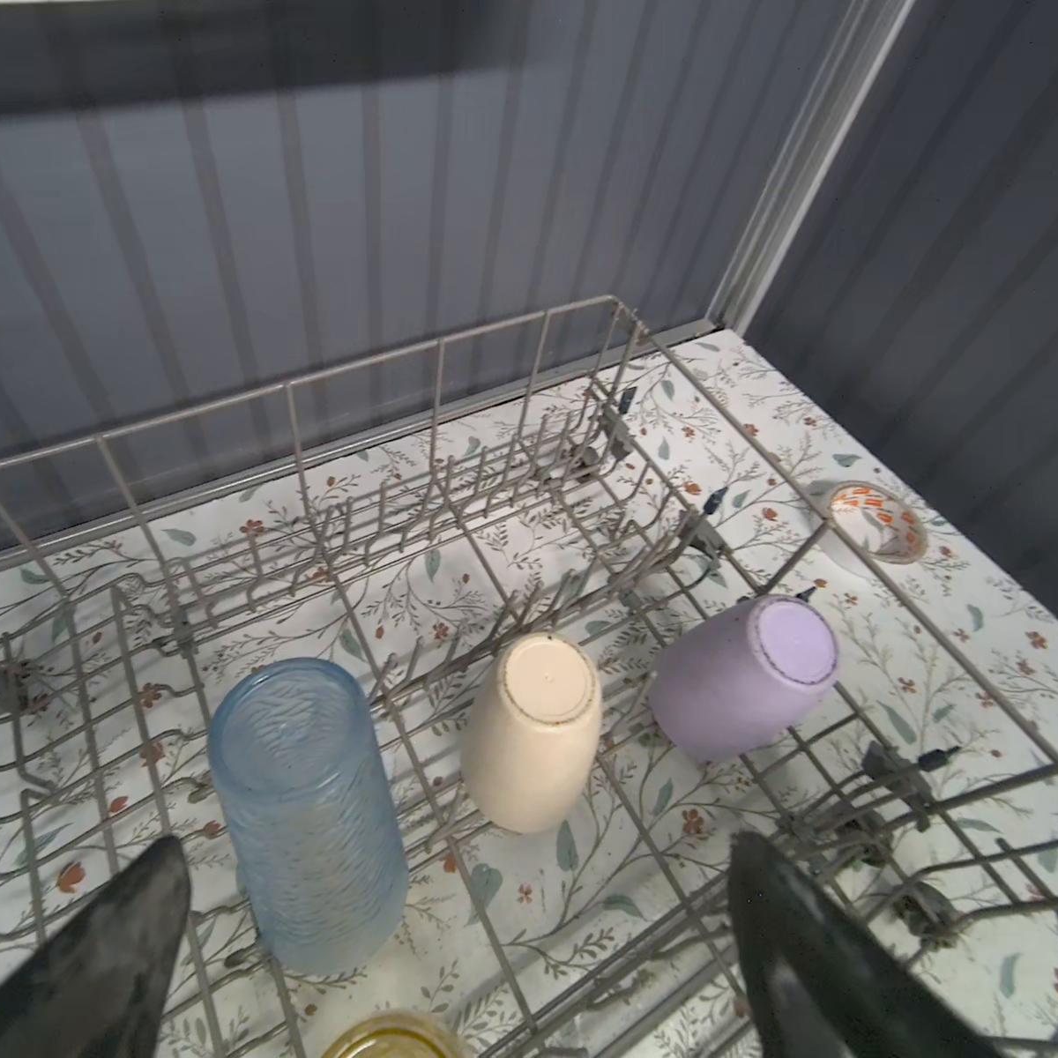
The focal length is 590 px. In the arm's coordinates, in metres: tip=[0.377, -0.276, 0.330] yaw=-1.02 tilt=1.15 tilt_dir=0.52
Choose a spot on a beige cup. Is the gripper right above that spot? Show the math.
Beige cup: at (536, 714)
Where the gripper would land: (415, 996)
Gap right in the image ≈ 0.052 m
Gap up in the image ≈ 0.094 m
Image right, in the arm's axes = (cos(yaw), sin(yaw)) = (cos(-1.02), sin(-1.02)) = (0.523, -0.852)
Image up, in the arm's axes = (-sin(yaw), cos(yaw)) = (0.852, 0.523)
Move = gap right × image right + gap up × image up = 0.052 × (0.523, -0.852) + 0.094 × (0.852, 0.523) = (0.107, 0.005) m
Target = tip + move = (0.377, -0.276) + (0.107, 0.005) = (0.484, -0.271) m
Distance to move = √(0.107² + 0.005²) = 0.107 m
Lined up (within 0.02 m)? 0.107 ≥ 0.02, so no
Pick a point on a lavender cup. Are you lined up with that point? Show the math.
Lavender cup: at (748, 670)
Where the gripper would land: (415, 996)
Gap right in the image ≈ 0.171 m
Gap up in the image ≈ 0.124 m
Image right, in the arm's axes = (cos(yaw), sin(yaw)) = (cos(-1.02), sin(-1.02)) = (0.523, -0.852)
Image up, in the arm's axes = (-sin(yaw), cos(yaw)) = (0.852, 0.523)
Move = gap right × image right + gap up × image up = 0.171 × (0.523, -0.852) + 0.124 × (0.852, 0.523) = (0.195, -0.081) m
Target = tip + move = (0.377, -0.276) + (0.195, -0.081) = (0.572, -0.357) m
Distance to move = √(0.195² + (-0.081)²) = 0.211 m
Lined up (within 0.02 m)? 0.211 ≥ 0.02, so no
